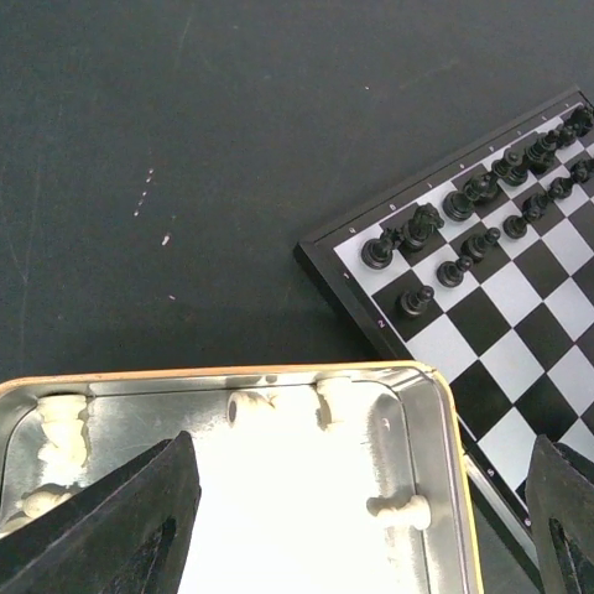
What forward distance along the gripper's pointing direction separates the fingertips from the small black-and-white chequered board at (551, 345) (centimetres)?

~18.0 cm.

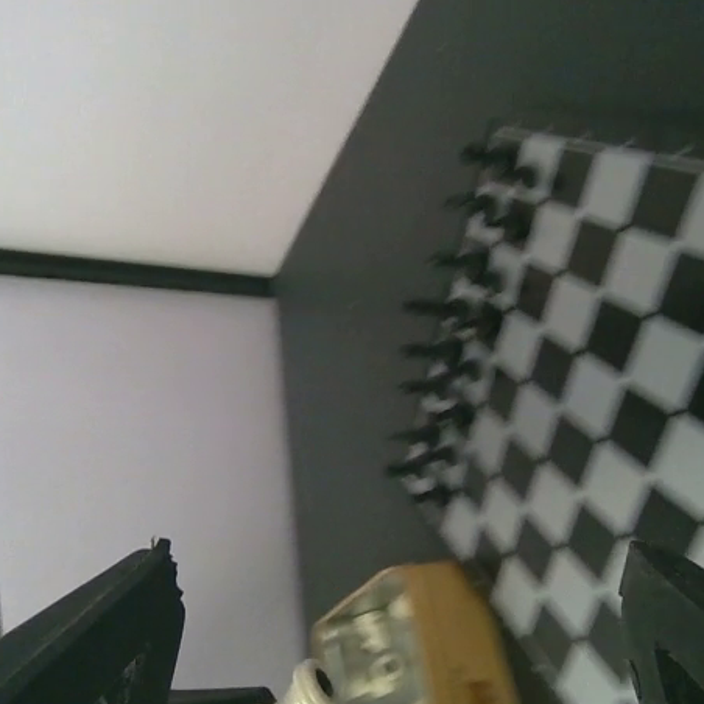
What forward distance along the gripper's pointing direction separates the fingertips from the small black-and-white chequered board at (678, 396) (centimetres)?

~15.3 cm.

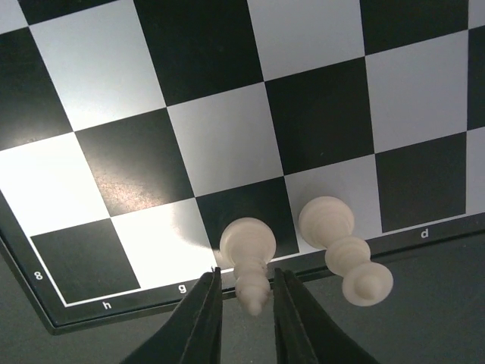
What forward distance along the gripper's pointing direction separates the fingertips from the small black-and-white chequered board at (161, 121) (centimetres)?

~2.2 cm.

